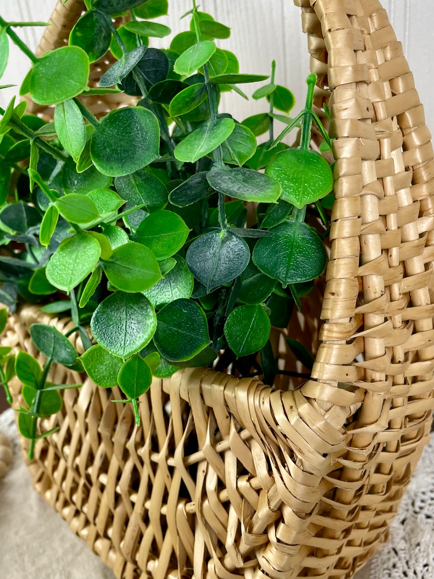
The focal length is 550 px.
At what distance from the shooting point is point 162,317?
0.38m

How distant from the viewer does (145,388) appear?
14.5 inches

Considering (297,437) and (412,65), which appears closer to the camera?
(297,437)

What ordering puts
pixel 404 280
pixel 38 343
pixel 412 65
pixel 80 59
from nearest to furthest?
pixel 80 59, pixel 404 280, pixel 38 343, pixel 412 65

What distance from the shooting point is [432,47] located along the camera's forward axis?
62 centimetres

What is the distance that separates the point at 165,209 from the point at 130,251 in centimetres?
8

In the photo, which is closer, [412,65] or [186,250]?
[186,250]

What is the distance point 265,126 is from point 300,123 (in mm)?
86

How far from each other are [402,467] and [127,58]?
397 mm

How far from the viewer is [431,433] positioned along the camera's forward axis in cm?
74

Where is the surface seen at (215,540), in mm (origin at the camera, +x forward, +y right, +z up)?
(461, -1, -212)

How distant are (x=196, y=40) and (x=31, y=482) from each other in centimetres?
62

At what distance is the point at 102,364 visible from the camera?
38 centimetres

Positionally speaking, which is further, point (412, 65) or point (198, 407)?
point (412, 65)

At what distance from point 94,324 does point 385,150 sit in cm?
23

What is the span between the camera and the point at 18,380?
2.16 feet

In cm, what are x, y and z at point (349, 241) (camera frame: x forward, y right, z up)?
(36, 9, 3)

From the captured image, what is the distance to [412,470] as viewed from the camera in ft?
1.69

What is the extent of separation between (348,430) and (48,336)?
0.91ft

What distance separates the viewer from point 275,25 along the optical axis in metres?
0.69

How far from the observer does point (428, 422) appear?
0.48 meters

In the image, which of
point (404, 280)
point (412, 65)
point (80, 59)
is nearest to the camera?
point (80, 59)

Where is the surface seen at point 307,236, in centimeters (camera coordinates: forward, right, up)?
(38, 6, 4)
